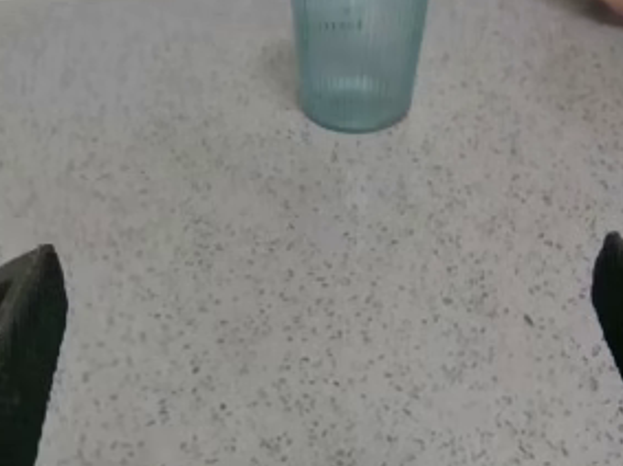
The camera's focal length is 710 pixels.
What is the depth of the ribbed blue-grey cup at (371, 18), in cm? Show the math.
Actual size ≈ 7.2 cm
Edge pixels: (293, 18), (423, 18)
Apparent size = 423 − 293 = 130 px
Depth = focal length × actual size ÷ apparent size = 710 × 7.2 ÷ 130 = 39.3 cm
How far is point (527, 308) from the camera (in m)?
0.337
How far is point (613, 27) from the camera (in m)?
0.523
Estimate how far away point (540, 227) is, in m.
0.375
